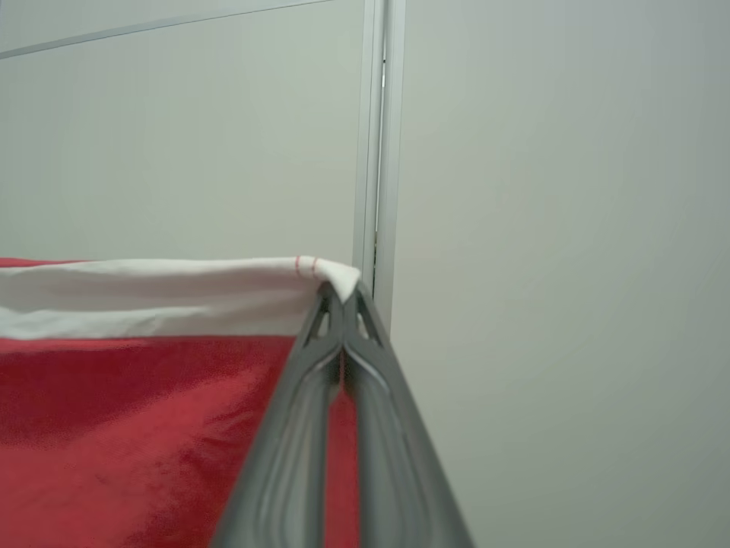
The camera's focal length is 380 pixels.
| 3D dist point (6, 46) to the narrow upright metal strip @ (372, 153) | 991 mm. |
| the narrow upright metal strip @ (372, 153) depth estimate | 655 mm. |
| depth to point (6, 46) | 832 mm. |
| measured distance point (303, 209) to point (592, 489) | 645 mm. |
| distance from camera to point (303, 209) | 677 mm. |
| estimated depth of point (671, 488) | 538 mm. |
